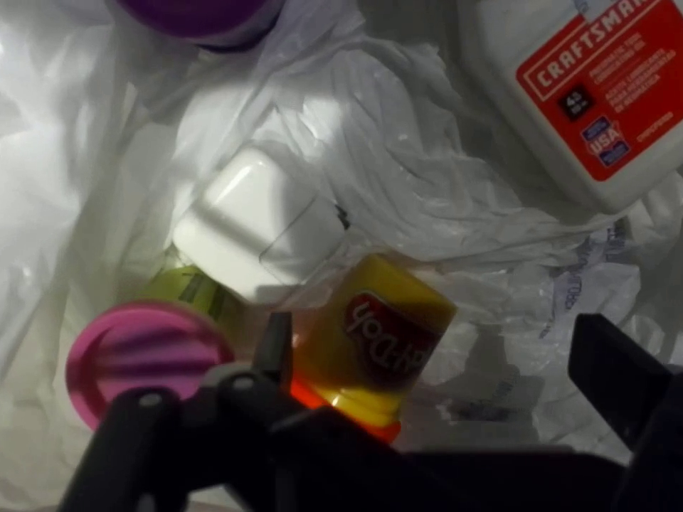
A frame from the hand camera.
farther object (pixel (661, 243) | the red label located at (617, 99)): pixel (661, 243)
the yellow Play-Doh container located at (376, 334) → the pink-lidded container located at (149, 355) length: 69 millimetres
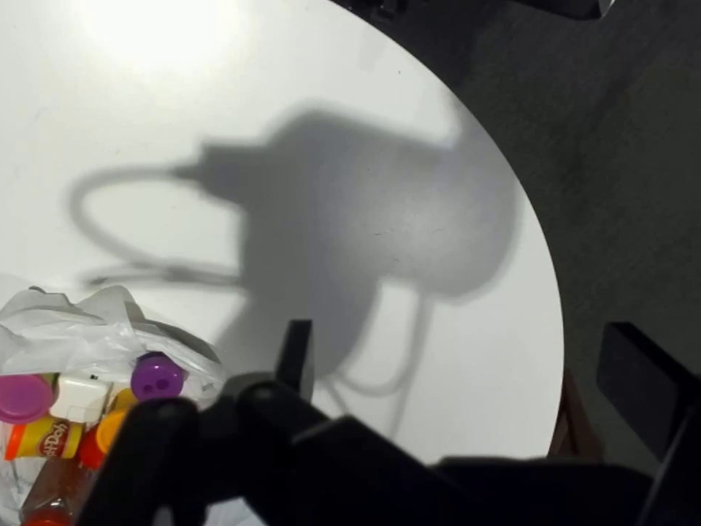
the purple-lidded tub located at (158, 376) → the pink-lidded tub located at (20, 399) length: 114 millimetres
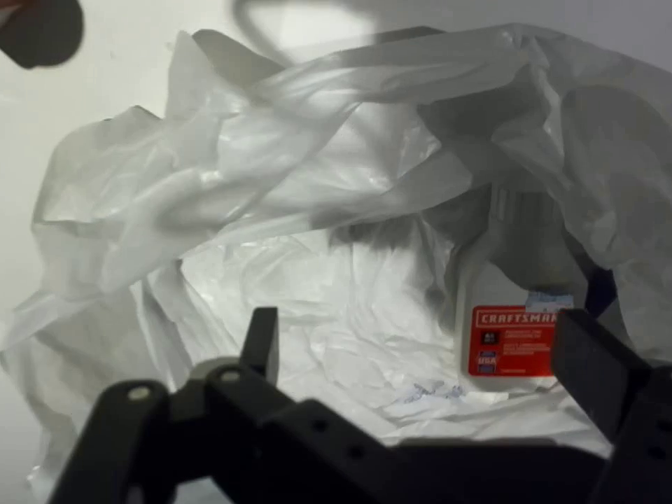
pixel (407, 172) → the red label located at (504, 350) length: 100 millimetres
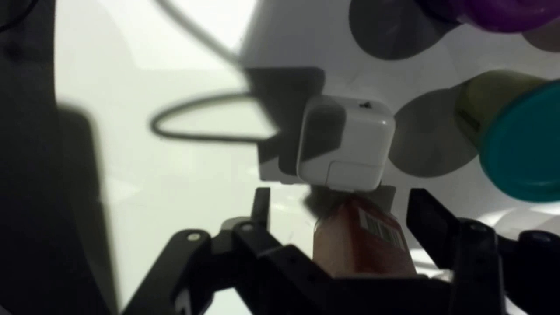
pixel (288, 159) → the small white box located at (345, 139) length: 51 millimetres
